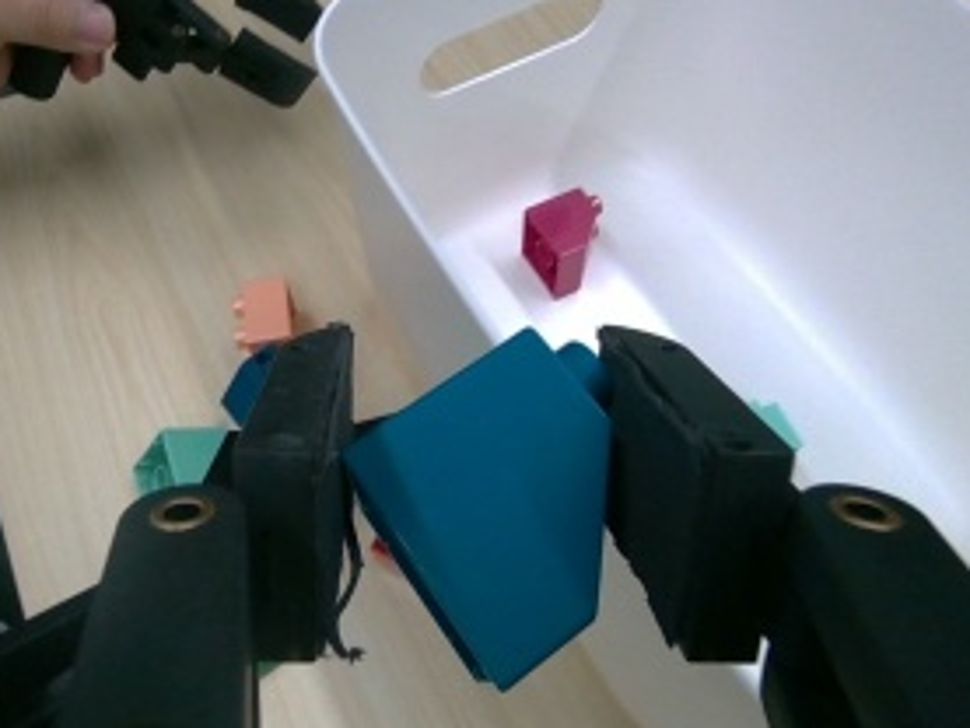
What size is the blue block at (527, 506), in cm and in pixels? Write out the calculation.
Physical span ≈ 3.1 cm
Opposite edges: (445, 384), (593, 604)
Apparent span = √((593 − 445)² + (604 − 384)²) = 265 px
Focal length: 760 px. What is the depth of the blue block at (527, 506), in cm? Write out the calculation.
Depth = focal length × physical span / apparent span = 760 × 3.1 / 265 = 8.9 cm
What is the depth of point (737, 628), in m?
0.076
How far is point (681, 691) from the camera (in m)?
0.183
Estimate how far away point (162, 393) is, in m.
0.342
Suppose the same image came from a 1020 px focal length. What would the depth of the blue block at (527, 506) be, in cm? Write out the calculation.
Depth = focal length × physical span / apparent span = 1020 × 3.1 / 265 = 11.9 cm
